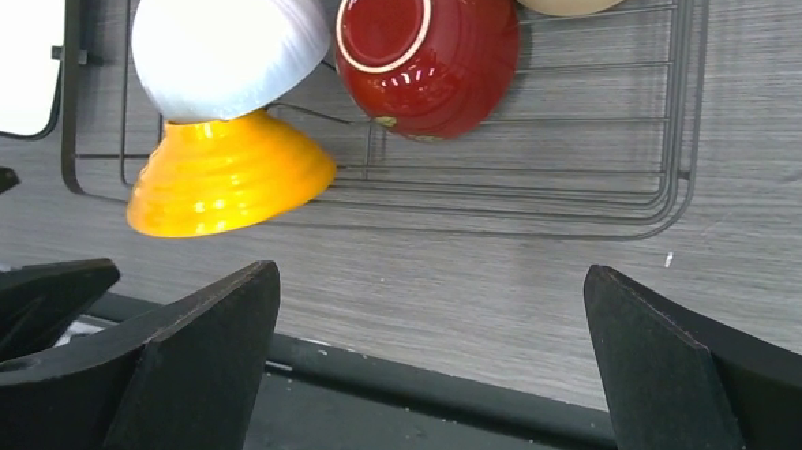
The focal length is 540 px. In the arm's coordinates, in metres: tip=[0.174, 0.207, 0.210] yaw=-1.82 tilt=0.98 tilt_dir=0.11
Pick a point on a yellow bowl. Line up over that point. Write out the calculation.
Yellow bowl: pixel (216, 176)
Spot straight below the gripper: (585, 252)
Gap right in the picture ≈ -0.163 m
Gap up in the picture ≈ 0.041 m
Picture right, in the arm's axes = (cos(yaw), sin(yaw)) = (cos(-1.82), sin(-1.82)) = (-0.247, -0.969)
Picture up, in the arm's axes = (-sin(yaw), cos(yaw)) = (0.969, -0.247)
Move = gap right × picture right + gap up × picture up = -0.163 × (-0.247, -0.969) + 0.041 × (0.969, -0.247) = (0.080, 0.148) m
New position = tip + move = (0.174, 0.207) + (0.080, 0.148) = (0.254, 0.355) m
Distance to move = √(0.080² + 0.148²) = 0.168 m
Already lined up (within 0.02 m)? 0.168 ≥ 0.02, so no
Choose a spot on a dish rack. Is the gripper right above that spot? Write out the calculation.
Dish rack: pixel (587, 154)
Spot straight below the gripper: (585, 252)
Gap right in the picture ≈ 0.000 m
Gap up in the picture ≈ 0.059 m
Picture right, in the arm's axes = (cos(yaw), sin(yaw)) = (cos(-1.82), sin(-1.82)) = (-0.247, -0.969)
Picture up, in the arm's axes = (-sin(yaw), cos(yaw)) = (0.969, -0.247)
Move = gap right × picture right + gap up × picture up = 0.000 × (-0.247, -0.969) + 0.059 × (0.969, -0.247) = (0.057, -0.015) m
New position = tip + move = (0.174, 0.207) + (0.057, -0.015) = (0.231, 0.192) m
Distance to move = √(0.057² + (-0.015)²) = 0.059 m
Lined up (within 0.02 m)? 0.059 ≥ 0.02, so no
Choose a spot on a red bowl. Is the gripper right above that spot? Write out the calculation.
Red bowl: pixel (426, 22)
Spot straight below the gripper: (585, 252)
Gap right in the picture ≈ -0.061 m
Gap up in the picture ≈ 0.120 m
Picture right, in the arm's axes = (cos(yaw), sin(yaw)) = (cos(-1.82), sin(-1.82)) = (-0.247, -0.969)
Picture up, in the arm's axes = (-sin(yaw), cos(yaw)) = (0.969, -0.247)
Move = gap right × picture right + gap up × picture up = -0.061 × (-0.247, -0.969) + 0.120 × (0.969, -0.247) = (0.131, 0.029) m
New position = tip + move = (0.174, 0.207) + (0.131, 0.029) = (0.305, 0.236) m
Distance to move = √(0.131² + 0.029²) = 0.134 m
Lined up (within 0.02 m)? 0.134 ≥ 0.02, so no
